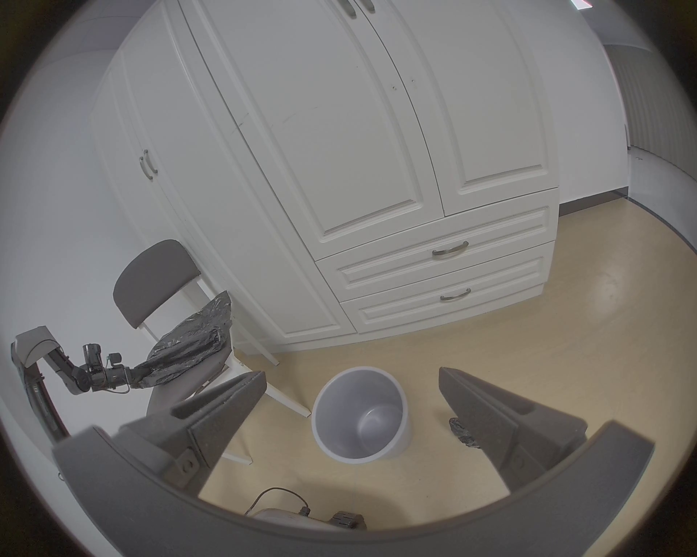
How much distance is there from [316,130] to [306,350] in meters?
0.911

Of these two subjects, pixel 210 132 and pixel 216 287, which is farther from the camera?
pixel 216 287

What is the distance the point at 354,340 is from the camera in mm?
806

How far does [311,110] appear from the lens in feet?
1.094

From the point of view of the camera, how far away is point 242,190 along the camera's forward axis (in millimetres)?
460

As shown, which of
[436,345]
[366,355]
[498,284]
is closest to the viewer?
[498,284]

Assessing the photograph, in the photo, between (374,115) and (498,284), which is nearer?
(374,115)

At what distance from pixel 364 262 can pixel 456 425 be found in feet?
1.597

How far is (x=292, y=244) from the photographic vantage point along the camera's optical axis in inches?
21.65

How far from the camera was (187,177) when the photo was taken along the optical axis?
0.433m

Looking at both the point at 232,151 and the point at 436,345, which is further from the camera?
the point at 436,345

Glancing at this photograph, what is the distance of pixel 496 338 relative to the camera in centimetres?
54.5

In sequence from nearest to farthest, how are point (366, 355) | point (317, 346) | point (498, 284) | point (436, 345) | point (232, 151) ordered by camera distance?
point (232, 151) → point (498, 284) → point (436, 345) → point (366, 355) → point (317, 346)

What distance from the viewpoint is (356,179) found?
1.393ft

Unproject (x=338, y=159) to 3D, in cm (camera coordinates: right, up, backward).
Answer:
(-2.1, 28.4, -39.9)

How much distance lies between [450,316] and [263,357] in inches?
39.90

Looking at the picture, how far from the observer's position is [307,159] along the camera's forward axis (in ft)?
1.325

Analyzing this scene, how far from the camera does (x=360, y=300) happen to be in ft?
2.151

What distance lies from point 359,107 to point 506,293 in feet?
2.458

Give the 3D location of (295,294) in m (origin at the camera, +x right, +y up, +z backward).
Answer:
(-0.193, -0.059, -0.676)

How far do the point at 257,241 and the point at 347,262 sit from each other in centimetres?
29.6

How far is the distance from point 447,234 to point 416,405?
1.753 ft

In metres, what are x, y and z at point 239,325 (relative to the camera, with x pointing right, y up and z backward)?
(-0.488, -0.207, -0.756)
